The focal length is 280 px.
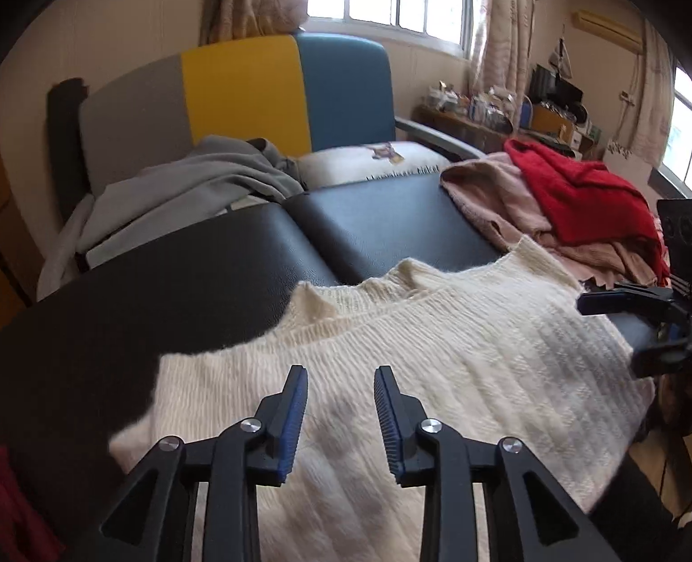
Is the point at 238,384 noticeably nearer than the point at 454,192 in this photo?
Yes

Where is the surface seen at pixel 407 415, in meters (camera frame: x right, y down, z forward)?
(0.021, 0.045, 0.084)

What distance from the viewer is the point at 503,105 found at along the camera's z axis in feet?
3.78

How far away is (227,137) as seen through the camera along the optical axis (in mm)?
688

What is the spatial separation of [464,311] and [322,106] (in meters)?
0.89

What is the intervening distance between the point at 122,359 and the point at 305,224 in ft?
0.92

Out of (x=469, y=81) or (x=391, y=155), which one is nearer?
(x=391, y=155)

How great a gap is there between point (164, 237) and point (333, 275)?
0.26m

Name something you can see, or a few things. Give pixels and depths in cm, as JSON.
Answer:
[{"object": "cream knit sweater", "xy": [458, 368], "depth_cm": 17.4}, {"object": "white cushion", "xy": [369, 162], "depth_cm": 74.3}, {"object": "black padded table", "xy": [190, 278], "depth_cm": 28.4}, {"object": "yellow-blue chair", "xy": [292, 86], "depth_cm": 73.4}, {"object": "grey garment", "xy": [190, 184], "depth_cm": 55.0}]

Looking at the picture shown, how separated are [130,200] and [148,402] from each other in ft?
1.89

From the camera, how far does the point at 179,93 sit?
0.60 m

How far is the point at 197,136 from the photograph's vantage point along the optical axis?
0.70 meters

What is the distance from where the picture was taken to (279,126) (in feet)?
2.60

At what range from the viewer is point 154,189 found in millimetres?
529

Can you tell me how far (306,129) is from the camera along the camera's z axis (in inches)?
33.00

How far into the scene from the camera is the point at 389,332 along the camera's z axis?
197 millimetres

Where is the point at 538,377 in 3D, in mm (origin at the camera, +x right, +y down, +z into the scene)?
(148, 71, 162)

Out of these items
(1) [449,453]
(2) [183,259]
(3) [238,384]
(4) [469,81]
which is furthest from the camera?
(4) [469,81]
